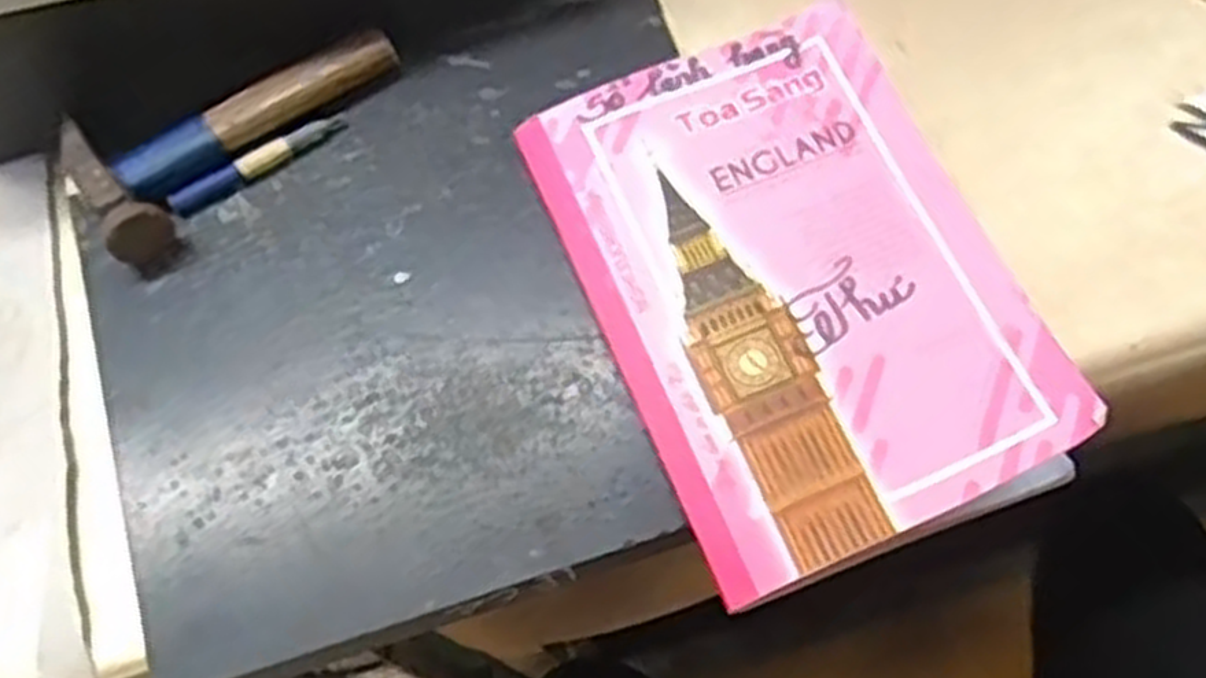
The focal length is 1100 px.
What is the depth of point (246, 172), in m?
0.518
